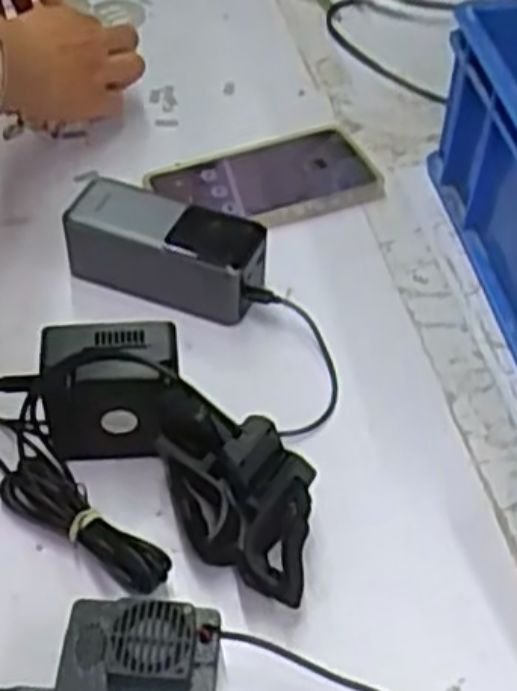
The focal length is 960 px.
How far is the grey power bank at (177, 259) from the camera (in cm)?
65.4
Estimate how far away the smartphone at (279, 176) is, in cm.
73.6
